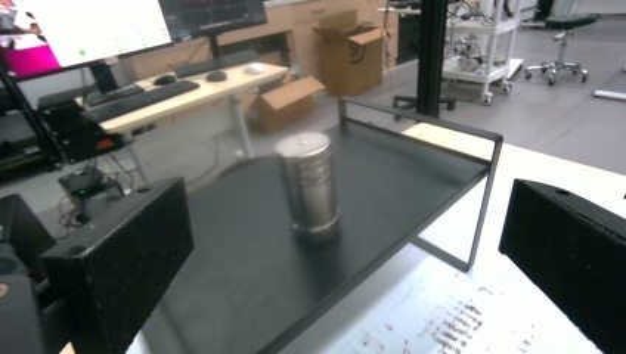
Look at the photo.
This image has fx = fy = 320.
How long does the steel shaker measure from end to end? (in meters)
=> 0.083 m
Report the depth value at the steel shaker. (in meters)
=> 0.227 m
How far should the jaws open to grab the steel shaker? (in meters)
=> 0.037 m
